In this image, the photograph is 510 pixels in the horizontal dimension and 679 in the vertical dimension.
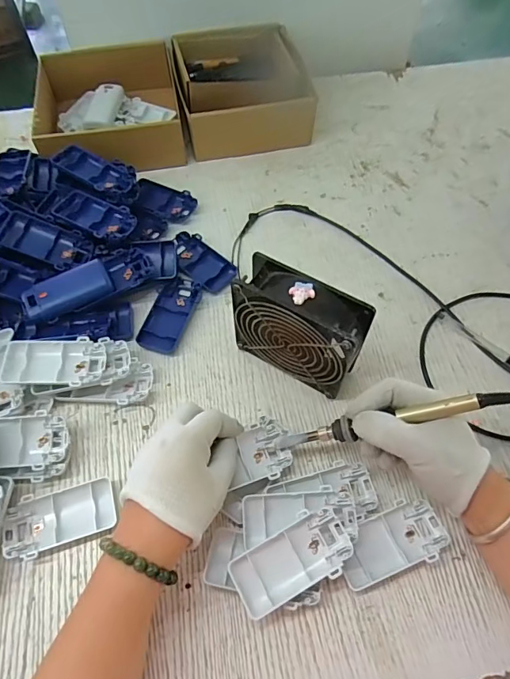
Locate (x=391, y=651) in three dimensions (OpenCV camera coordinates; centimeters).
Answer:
(10.7, 24.4, 34.5)

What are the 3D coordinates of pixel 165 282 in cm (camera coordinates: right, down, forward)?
(-10.2, -6.5, 49.9)

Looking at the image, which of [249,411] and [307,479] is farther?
[249,411]

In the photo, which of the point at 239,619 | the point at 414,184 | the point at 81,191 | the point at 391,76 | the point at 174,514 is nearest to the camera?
the point at 174,514

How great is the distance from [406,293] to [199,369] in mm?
249

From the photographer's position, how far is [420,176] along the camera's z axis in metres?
0.596

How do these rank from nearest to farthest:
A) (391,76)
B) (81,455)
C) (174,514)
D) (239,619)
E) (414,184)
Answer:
(174,514) < (239,619) < (81,455) < (414,184) < (391,76)

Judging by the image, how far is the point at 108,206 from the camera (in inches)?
20.15

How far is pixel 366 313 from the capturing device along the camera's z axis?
0.366m

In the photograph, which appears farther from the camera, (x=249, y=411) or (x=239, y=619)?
(x=249, y=411)

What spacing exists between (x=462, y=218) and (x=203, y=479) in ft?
1.499

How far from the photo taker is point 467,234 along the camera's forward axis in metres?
0.546

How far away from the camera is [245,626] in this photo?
354mm

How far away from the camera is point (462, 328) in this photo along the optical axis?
1.582 ft

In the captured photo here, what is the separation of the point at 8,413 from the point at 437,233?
520 millimetres

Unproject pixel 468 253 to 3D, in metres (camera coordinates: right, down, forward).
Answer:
(0.257, -0.104, 0.532)

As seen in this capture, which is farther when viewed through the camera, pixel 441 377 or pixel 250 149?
pixel 250 149

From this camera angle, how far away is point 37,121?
565 mm

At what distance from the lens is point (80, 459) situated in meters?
0.425

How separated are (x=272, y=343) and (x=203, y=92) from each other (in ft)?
1.276

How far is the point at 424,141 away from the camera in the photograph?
0.625 m

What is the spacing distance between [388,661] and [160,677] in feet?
0.578

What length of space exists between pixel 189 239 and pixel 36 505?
0.329 m
